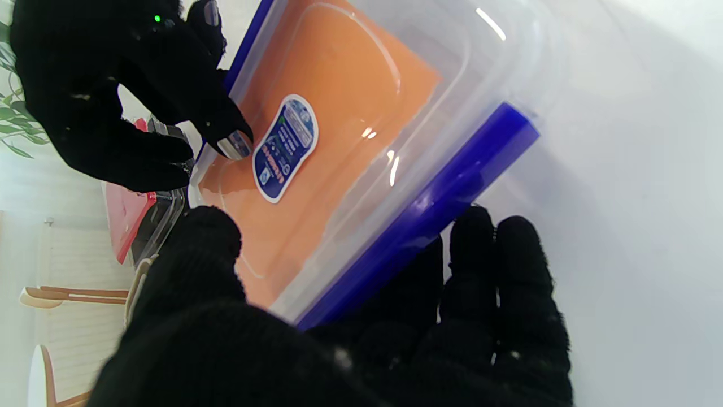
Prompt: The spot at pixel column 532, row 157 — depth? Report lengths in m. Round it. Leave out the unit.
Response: 0.15

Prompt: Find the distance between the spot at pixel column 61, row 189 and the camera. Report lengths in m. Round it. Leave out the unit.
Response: 0.60

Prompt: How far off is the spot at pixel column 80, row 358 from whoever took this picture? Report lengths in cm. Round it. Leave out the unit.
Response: 44

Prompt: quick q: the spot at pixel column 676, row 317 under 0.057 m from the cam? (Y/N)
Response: N

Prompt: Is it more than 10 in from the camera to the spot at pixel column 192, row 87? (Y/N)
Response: N

